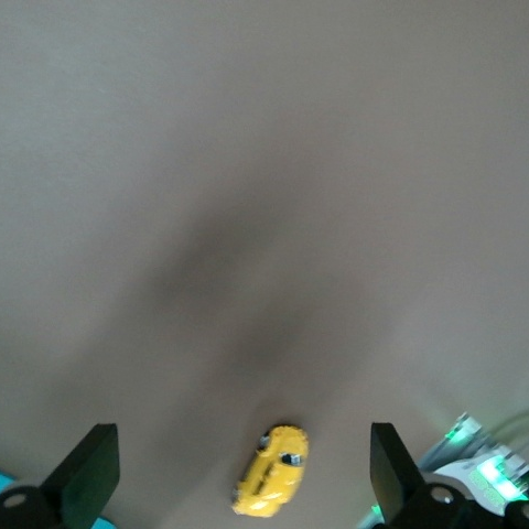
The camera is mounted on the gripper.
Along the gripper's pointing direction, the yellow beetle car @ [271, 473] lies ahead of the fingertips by 239 millimeters.
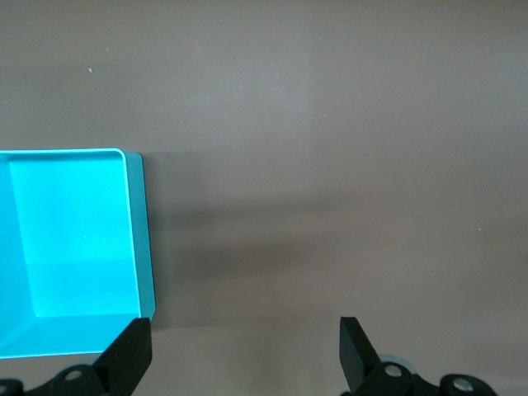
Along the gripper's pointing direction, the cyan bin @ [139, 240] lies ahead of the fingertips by 336 millimeters.
